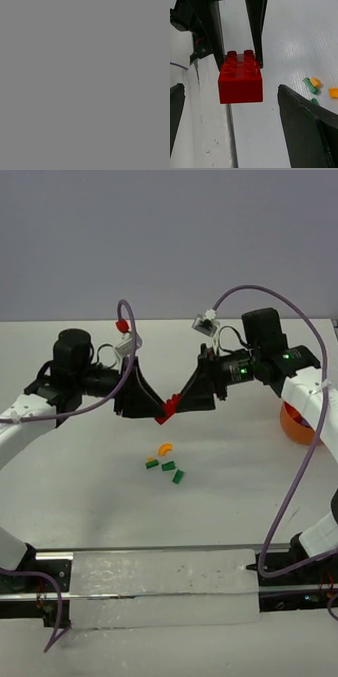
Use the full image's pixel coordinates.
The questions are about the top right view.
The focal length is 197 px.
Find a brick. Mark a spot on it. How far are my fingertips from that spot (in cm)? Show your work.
Where the fingertips would meet: pixel (230, 88), depth ~ 14.9 cm
Brick: pixel (241, 77), depth ~ 14.2 cm
Ahead = object depth - fingertip depth = 14.2 - 14.9 = -0.7 cm
Right of the fingertips ~ 0.8 cm
Down from the fingertips ~ -0.9 cm
Distance = sqrt(ahead**2 + right**2 + down**2) = sqrt((-0.7)**2 + 0.8**2 + (-0.9)**2) = 1.4 cm
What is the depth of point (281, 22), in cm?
46.3
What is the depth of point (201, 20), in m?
0.155
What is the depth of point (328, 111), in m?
0.093
